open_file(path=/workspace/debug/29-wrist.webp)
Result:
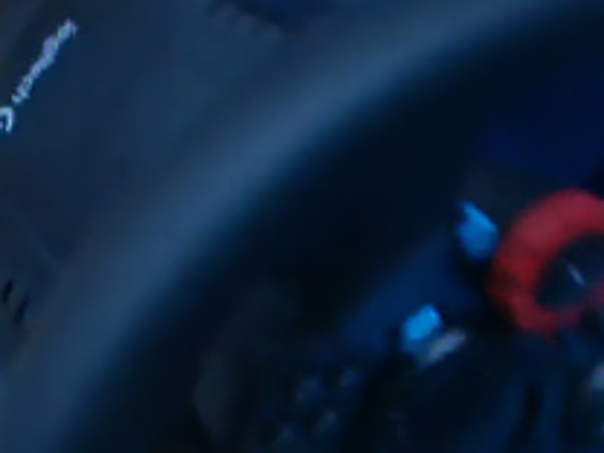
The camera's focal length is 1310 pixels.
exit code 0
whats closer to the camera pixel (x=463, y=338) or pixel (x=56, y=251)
I'd say pixel (x=463, y=338).

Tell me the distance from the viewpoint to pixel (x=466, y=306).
32.1 centimeters.

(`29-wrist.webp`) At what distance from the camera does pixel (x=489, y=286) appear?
31.9 centimeters.

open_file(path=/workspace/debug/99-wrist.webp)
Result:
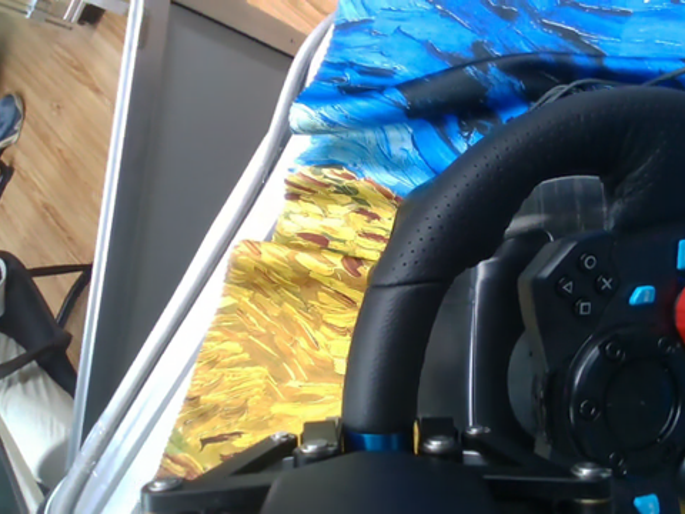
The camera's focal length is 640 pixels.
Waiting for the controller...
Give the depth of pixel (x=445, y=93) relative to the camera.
I'd say 49.8 centimeters.

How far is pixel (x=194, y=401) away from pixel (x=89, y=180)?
~204.9 centimeters

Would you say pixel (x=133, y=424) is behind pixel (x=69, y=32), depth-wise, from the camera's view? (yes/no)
No

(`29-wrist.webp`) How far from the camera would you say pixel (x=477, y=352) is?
Approximately 32.4 centimeters.

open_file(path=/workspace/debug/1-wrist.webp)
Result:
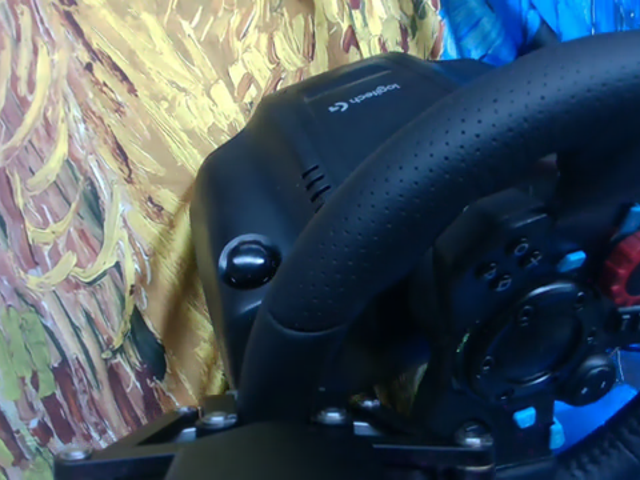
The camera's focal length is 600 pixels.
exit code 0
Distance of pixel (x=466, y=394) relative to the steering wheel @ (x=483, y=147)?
Best guess: 15.3 centimeters.

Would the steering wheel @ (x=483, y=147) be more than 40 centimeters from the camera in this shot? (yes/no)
No

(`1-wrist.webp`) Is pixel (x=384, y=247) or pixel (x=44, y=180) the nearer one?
Pixel (x=384, y=247) is the nearer one.

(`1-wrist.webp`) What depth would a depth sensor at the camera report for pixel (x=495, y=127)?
It's 19.4 centimeters away.

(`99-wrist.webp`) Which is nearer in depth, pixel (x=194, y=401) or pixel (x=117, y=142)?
The closer one is pixel (x=194, y=401).

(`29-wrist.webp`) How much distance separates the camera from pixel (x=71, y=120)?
Roughly 40.6 centimeters.

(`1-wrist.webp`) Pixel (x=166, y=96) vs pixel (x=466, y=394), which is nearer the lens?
It looks like pixel (x=466, y=394) is nearer.

